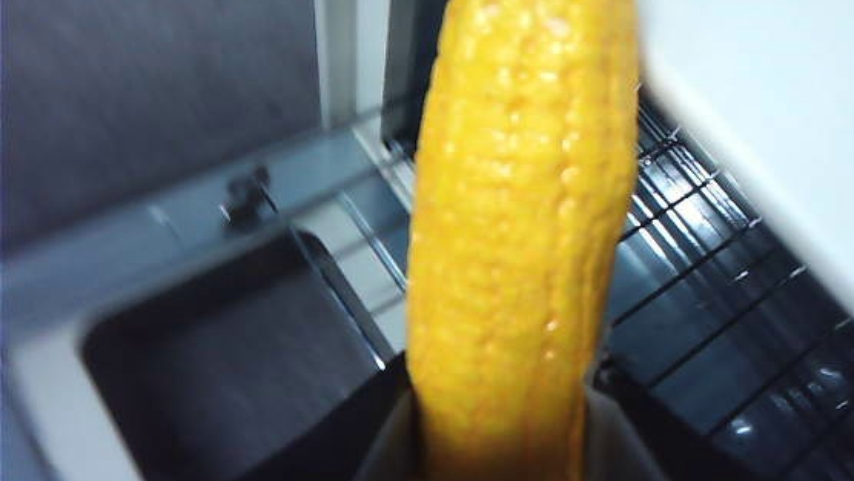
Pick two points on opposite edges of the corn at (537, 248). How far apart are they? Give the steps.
Physical size ≈ 3.2 cm
Edge pixels: (411, 238), (613, 255)
Size in pixels = √((613 − 411)² + (255 − 238)²) = 203 px
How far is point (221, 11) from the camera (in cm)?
35.4
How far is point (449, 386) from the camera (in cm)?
10.8
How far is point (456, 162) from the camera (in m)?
0.101
